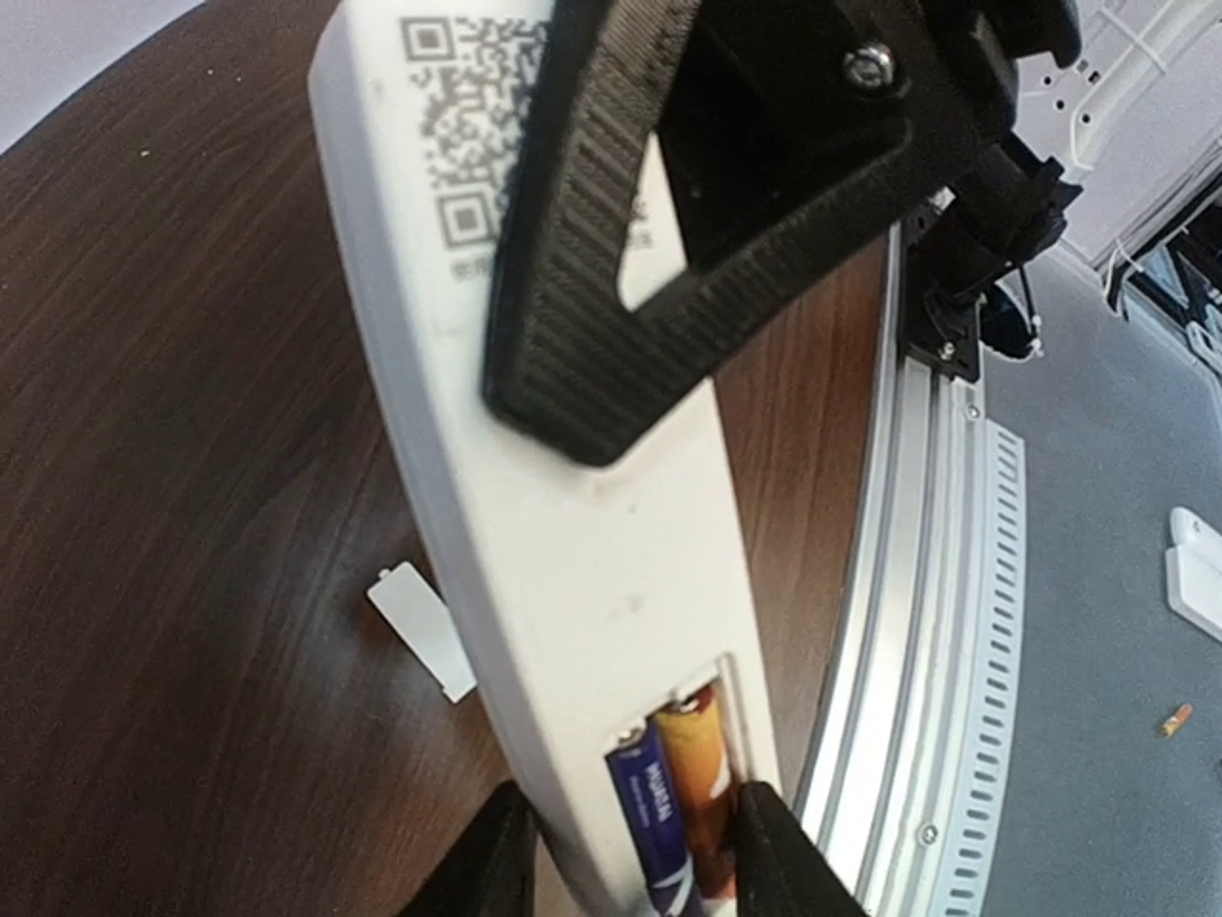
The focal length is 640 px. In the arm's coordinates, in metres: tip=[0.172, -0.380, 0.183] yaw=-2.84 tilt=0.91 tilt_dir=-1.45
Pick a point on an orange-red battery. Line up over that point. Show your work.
Orange-red battery: at (690, 725)
Going straight down, the gripper lands at: (634, 811)
Offset right in the image ≈ 0.003 m
Offset up in the image ≈ 0.012 m
Image right, in the arm's axes = (cos(yaw), sin(yaw)) = (cos(-2.84), sin(-2.84)) = (-0.955, -0.297)
Image up, in the arm's axes = (-sin(yaw), cos(yaw)) = (0.297, -0.955)
Move = offset right × image right + offset up × image up = 0.003 × (-0.955, -0.297) + 0.012 × (0.297, -0.955) = (0.001, -0.012) m
Goal = tip + move = (0.172, -0.380) + (0.001, -0.012) = (0.173, -0.392) m
Distance to move = √(0.001² + (-0.012)²) = 0.012 m
Already lined up (within 0.02 m)? 0.012 < 0.02, so yes
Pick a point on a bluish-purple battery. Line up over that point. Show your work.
Bluish-purple battery: at (638, 763)
Going straight down, the gripper lands at: (634, 811)
Offset right in the image ≈ -0.005 m
Offset up in the image ≈ 0.007 m
Image right, in the arm's axes = (cos(yaw), sin(yaw)) = (cos(-2.84), sin(-2.84)) = (-0.955, -0.297)
Image up, in the arm's axes = (-sin(yaw), cos(yaw)) = (0.297, -0.955)
Move = offset right × image right + offset up × image up = -0.005 × (-0.955, -0.297) + 0.007 × (0.297, -0.955) = (0.007, -0.005) m
Goal = tip + move = (0.172, -0.380) + (0.007, -0.005) = (0.179, -0.385) m
Distance to move = √(0.007² + (-0.005)²) = 0.009 m
Already lined up (within 0.02 m)? 0.009 < 0.02, so yes
